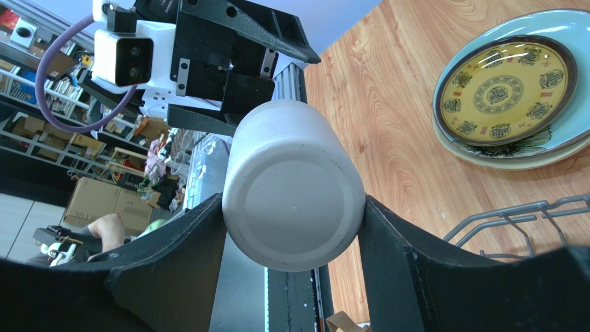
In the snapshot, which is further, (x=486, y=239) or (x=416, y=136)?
(x=416, y=136)

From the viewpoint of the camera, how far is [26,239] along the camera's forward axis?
3326 millimetres

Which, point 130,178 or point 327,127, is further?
point 130,178

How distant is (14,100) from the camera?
12.080ft

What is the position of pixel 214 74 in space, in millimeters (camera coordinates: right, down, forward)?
(-74, -87, 286)

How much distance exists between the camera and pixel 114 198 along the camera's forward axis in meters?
3.756

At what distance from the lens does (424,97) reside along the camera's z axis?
499 millimetres

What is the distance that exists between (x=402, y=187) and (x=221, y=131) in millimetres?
312

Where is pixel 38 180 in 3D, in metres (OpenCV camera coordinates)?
(-3.158, 0.188, 3.667)

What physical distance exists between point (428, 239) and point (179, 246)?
0.073m

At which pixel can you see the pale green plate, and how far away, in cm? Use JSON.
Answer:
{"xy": [561, 27], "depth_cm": 35.0}

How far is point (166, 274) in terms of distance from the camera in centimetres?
7.7

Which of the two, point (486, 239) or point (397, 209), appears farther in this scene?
point (397, 209)

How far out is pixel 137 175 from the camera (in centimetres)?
406.4

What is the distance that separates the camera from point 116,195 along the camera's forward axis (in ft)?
12.437

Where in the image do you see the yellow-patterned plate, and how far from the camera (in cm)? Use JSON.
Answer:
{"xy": [507, 91], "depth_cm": 37.6}

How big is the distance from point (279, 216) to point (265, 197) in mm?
10

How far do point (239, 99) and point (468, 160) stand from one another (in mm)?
301

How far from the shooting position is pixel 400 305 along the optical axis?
3.26 inches
